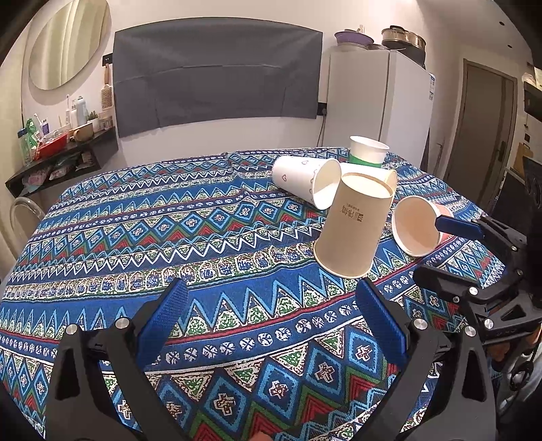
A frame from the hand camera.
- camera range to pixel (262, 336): 5.5 inches.
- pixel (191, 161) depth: 17.2 inches.
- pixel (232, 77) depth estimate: 34.4 inches.
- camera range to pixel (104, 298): 5.6 inches.
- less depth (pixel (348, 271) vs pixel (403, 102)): Pixel (348, 271).
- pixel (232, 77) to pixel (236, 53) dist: 5.8 inches.
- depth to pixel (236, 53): 31.5 inches.
